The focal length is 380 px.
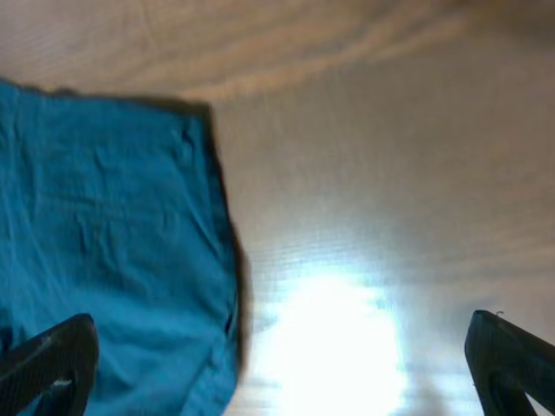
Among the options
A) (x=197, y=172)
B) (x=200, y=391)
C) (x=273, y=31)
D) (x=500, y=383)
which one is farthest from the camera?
(x=200, y=391)

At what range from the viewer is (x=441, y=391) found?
28.0 centimetres

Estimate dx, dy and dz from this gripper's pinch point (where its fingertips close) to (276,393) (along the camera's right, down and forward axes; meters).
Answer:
(-0.001, 0.128, 0.233)

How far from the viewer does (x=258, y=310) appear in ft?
1.058

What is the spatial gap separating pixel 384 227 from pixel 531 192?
3.80 inches

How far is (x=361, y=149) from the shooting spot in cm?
27.5

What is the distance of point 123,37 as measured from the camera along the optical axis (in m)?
0.328

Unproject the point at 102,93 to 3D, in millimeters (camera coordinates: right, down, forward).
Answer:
(-161, -106, 344)

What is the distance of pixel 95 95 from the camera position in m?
0.347

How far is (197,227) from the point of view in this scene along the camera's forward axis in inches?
12.72

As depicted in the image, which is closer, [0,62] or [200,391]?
[200,391]

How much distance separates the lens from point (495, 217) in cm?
25.2

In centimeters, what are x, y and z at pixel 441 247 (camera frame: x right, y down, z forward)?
(11.7, 2.8, 26.6)

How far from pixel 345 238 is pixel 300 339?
0.312 ft

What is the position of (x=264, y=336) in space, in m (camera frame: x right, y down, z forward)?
(-0.011, 0.111, 0.324)

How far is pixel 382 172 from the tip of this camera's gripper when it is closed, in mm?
202

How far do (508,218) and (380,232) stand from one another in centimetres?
8.4

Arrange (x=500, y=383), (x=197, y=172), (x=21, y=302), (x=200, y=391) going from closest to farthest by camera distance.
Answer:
1. (x=500, y=383)
2. (x=197, y=172)
3. (x=200, y=391)
4. (x=21, y=302)

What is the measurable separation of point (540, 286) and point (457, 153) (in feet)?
0.343

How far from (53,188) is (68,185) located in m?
0.020

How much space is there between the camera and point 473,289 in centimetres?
26.3

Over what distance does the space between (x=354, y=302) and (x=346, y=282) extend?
0.055 feet

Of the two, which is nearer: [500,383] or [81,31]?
[500,383]

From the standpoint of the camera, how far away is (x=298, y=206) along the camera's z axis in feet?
0.974

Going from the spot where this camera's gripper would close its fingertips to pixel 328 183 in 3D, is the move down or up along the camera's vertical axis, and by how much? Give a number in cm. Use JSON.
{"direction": "up", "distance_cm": 5.3}

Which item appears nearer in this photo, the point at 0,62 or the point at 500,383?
the point at 500,383

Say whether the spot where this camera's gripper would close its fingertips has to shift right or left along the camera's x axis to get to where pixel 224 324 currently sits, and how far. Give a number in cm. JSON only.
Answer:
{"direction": "left", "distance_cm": 4.5}
